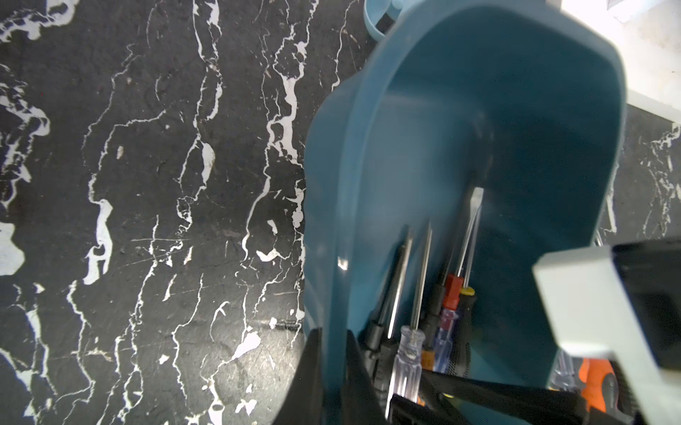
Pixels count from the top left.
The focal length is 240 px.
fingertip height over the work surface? About 9.3 cm.
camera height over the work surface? About 18.6 cm.
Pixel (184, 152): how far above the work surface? About 0.0 cm.
